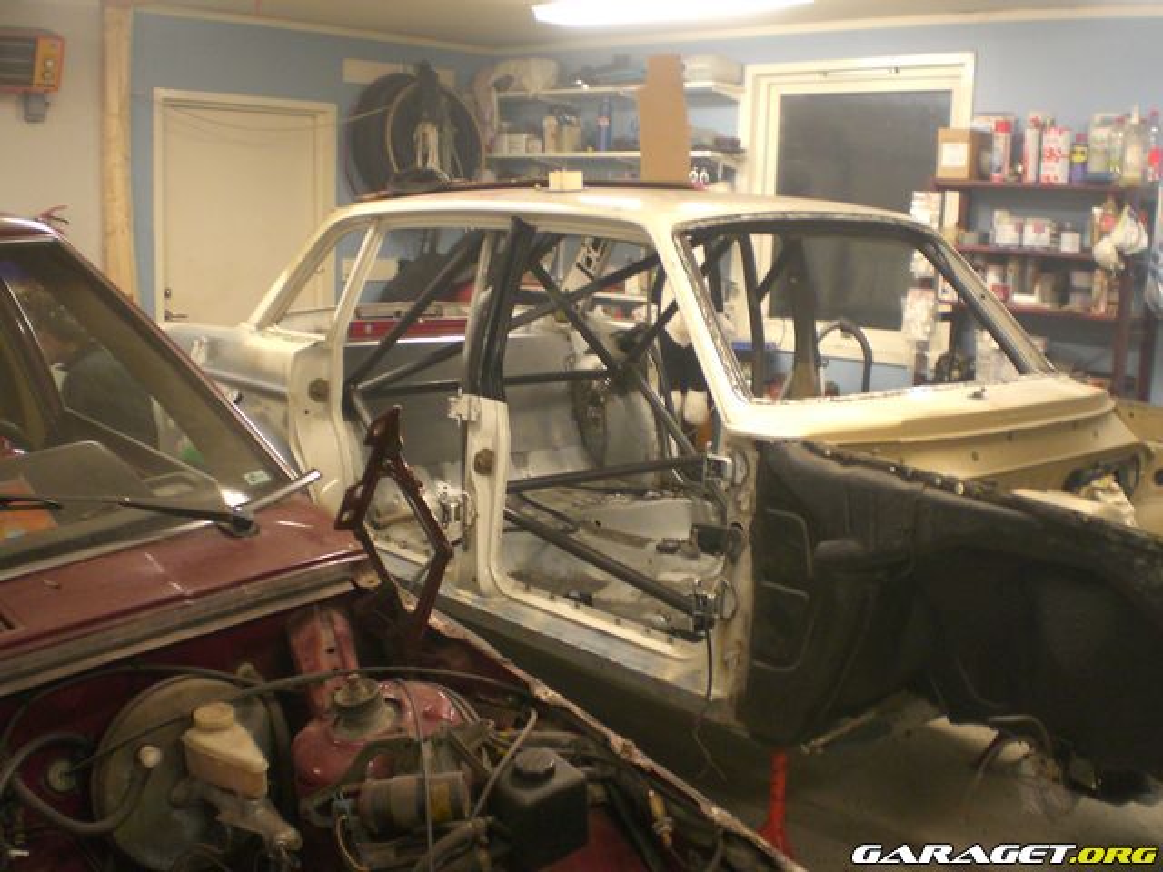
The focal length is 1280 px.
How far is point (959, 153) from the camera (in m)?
5.072
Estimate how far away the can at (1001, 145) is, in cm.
498.7
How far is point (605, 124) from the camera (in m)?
6.632
